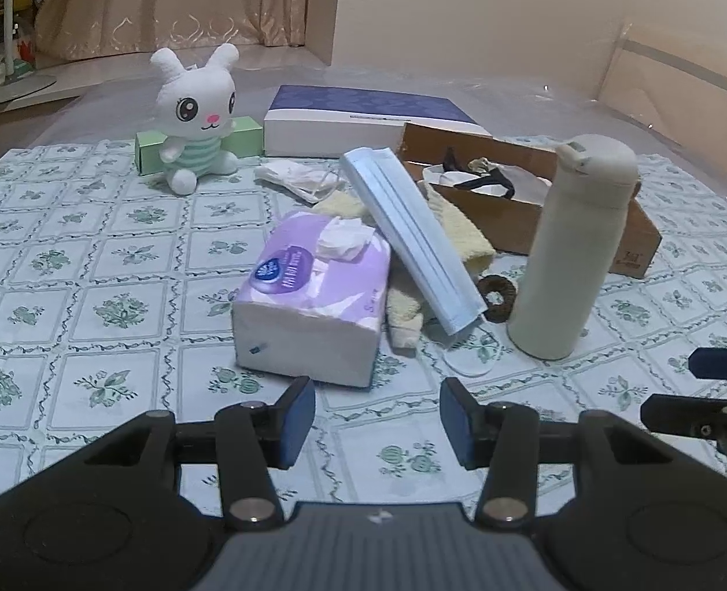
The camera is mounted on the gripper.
[INFO] camera range to the spot at [512, 535] (inches): 2.1
[INFO] Euclidean the spot at [568, 258]–the spot at [665, 315] (inches): 9.0
[INFO] viewer distance to the spot at [190, 279] (inches): 14.6
[INFO] the spot at [512, 535] to the spot at [448, 480] straight line (inches): 8.3
[INFO] the spot at [122, 296]–the spot at [641, 61] distance (inches): 76.4
